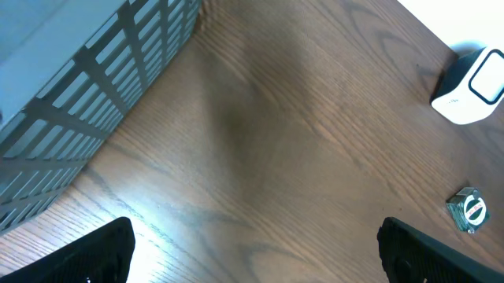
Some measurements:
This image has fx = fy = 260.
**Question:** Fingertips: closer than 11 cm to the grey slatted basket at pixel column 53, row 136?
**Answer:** no

